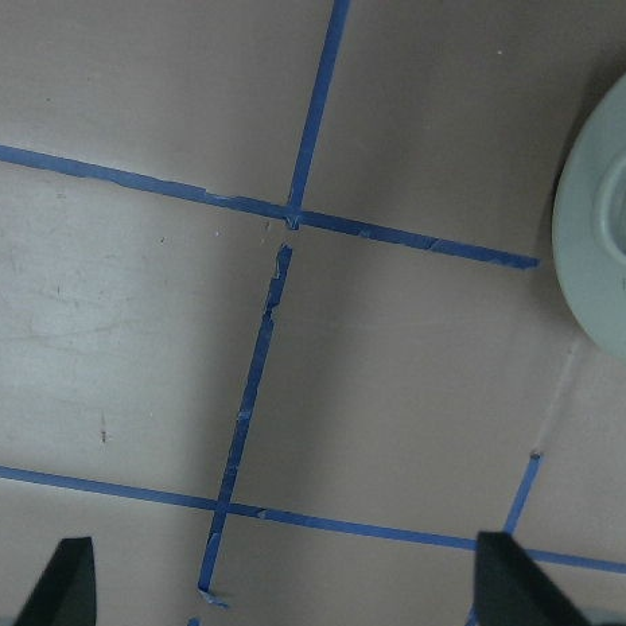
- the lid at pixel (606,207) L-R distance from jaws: right 19.4 cm
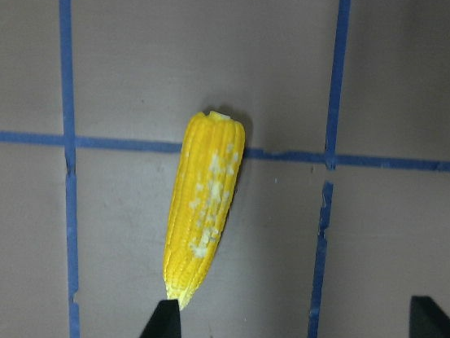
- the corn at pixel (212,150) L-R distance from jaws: left 5.3 cm
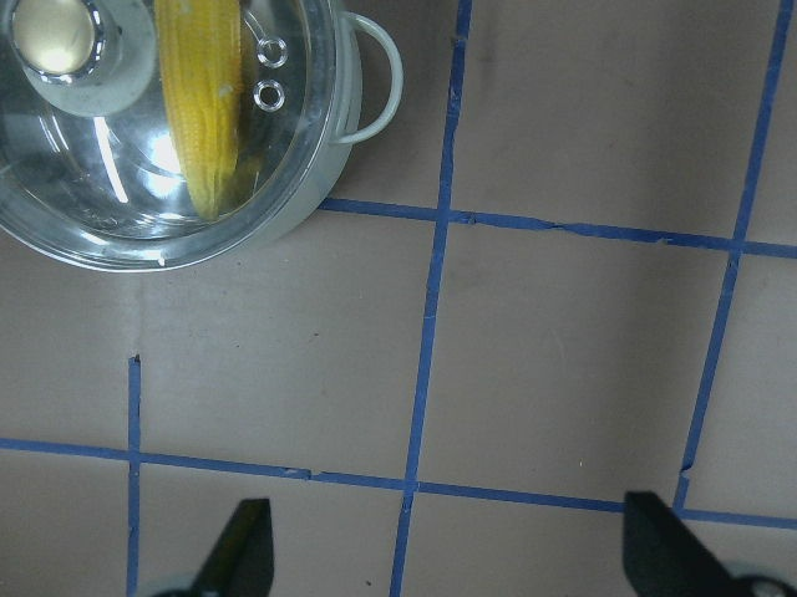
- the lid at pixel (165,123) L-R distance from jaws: left 15.0 cm
